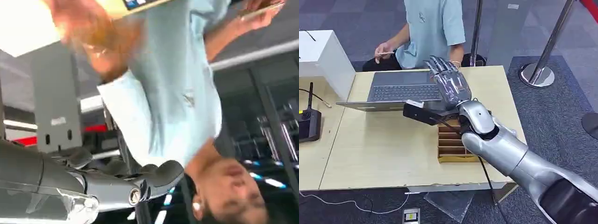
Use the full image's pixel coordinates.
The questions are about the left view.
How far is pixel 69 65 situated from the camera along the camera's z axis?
3.721ft

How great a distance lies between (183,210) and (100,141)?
268.1 cm

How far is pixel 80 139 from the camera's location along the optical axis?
102.7 cm

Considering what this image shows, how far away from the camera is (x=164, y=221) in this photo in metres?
3.42

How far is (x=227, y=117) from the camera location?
3.83m

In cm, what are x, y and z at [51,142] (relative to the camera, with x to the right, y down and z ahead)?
(-43.8, 13.8, 101.7)

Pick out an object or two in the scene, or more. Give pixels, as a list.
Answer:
- person (170,89)

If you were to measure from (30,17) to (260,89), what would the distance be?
3.83m

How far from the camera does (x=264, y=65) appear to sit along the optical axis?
12.641 ft

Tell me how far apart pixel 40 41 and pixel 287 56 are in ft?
13.21

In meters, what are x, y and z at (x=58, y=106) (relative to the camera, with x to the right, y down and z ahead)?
(-0.429, -0.028, 1.071)

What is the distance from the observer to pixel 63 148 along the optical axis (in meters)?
1.01

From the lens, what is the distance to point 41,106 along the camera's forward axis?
106.6 centimetres

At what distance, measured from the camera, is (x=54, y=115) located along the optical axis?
105.9 centimetres

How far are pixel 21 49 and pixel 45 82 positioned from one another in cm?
52.6
